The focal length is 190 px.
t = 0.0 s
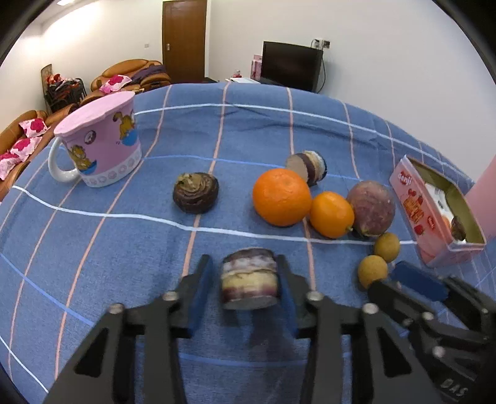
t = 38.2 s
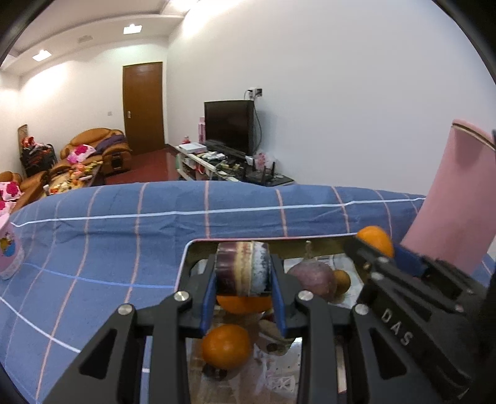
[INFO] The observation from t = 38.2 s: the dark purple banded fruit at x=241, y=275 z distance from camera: 9.6cm
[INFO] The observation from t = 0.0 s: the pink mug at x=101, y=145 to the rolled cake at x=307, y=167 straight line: 19.9cm
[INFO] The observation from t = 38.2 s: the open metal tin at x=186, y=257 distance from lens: 16.1cm
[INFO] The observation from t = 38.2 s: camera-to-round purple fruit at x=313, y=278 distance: 14.1cm
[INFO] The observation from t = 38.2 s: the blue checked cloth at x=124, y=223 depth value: 20.9cm
